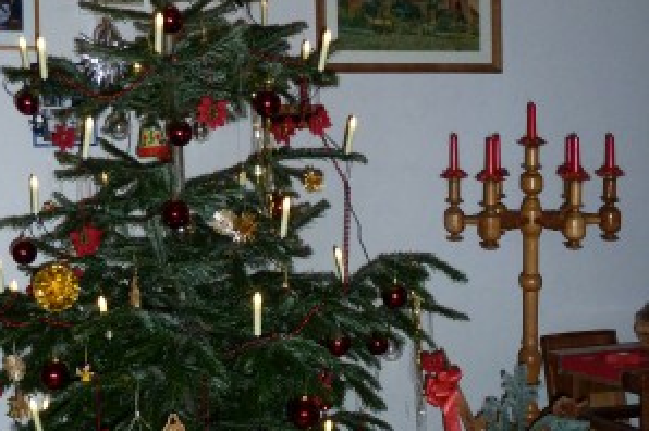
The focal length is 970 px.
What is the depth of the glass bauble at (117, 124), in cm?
229.0
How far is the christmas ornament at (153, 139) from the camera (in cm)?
228.0
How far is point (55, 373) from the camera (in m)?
2.150
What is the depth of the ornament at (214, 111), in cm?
216.0
